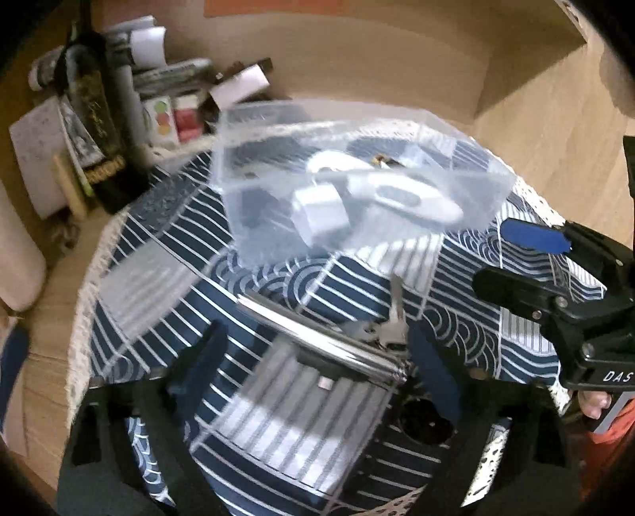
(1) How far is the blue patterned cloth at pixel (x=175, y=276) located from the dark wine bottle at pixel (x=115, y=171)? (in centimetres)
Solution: My estimate is 14.9 cm.
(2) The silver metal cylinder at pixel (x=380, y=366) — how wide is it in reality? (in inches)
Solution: 0.6 in
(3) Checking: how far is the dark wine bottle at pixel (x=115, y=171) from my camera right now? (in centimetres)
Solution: Estimated at 17.6 cm.
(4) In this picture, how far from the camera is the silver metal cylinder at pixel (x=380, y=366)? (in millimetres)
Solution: The silver metal cylinder at pixel (x=380, y=366) sits about 114 mm away.
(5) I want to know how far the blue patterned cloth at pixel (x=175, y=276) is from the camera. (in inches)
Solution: It's about 6.2 in away.
